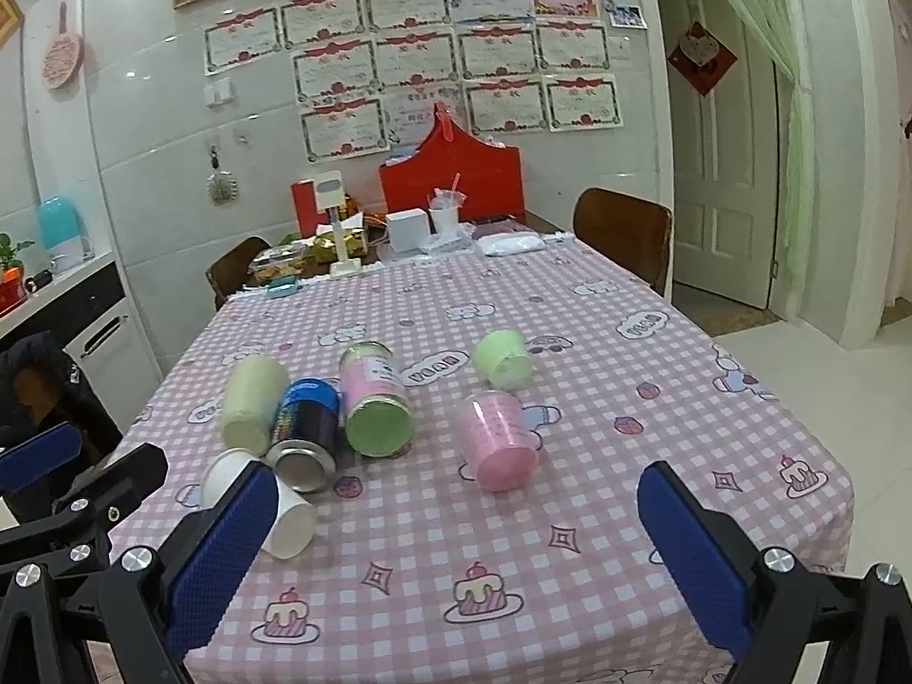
Question: When the pink plastic cup at column 500, row 451 and the dark can at column 301, row 455 are slid together sideways, which edge of the pink plastic cup at column 500, row 451 makes contact, right or left?
A: left
B: right
Answer: A

Question: If this photo were rotated 90 degrees counterclockwise, would the pink plastic cup at column 500, row 451 be below or above the dark can at column 301, row 455?
A: below
B: above
Answer: B

